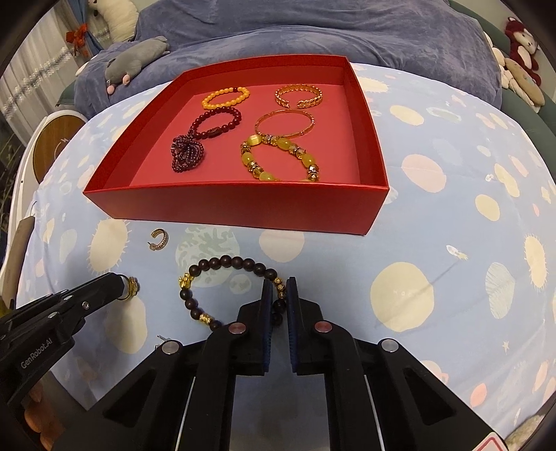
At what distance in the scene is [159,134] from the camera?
225 millimetres

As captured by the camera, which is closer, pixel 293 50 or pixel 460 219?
pixel 460 219

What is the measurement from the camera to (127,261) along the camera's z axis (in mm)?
150

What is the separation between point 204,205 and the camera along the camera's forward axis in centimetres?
13.1

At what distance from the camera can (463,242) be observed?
0.123 meters

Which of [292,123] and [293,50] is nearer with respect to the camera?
[292,123]

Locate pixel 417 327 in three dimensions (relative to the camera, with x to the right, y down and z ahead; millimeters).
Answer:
(85, 58, 104)

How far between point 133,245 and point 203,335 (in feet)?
0.338

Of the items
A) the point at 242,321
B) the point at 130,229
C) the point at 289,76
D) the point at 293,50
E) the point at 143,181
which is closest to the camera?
the point at 242,321

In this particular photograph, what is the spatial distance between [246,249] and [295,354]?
0.085 metres

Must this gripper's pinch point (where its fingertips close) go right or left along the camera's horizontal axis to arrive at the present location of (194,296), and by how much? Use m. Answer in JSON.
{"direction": "left", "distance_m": 0.057}

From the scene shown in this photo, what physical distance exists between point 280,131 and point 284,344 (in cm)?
18.6

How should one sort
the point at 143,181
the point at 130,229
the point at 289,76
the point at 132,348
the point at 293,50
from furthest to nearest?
1. the point at 293,50
2. the point at 289,76
3. the point at 143,181
4. the point at 130,229
5. the point at 132,348

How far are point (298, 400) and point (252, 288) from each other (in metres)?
0.075

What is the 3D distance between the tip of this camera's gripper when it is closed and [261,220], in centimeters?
4.8

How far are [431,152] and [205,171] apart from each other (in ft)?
0.739

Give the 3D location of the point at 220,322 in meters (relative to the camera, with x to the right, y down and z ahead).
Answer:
(-0.036, 0.055, 0.122)

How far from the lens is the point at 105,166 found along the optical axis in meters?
0.154

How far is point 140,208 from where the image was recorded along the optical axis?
0.145 m

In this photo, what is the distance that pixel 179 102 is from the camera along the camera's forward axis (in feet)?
0.813

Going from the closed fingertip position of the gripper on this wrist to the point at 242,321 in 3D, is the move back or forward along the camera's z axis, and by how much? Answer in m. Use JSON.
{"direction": "back", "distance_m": 0.044}

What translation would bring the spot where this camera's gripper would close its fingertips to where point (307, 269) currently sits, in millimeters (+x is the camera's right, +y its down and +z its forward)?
(16, -15, 3)

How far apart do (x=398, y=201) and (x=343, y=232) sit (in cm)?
5.5

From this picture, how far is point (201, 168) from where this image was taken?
18.6cm

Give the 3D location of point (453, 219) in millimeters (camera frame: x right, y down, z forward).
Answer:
(141, -11, 133)

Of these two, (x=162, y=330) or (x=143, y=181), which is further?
(x=143, y=181)

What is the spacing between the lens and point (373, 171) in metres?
0.121
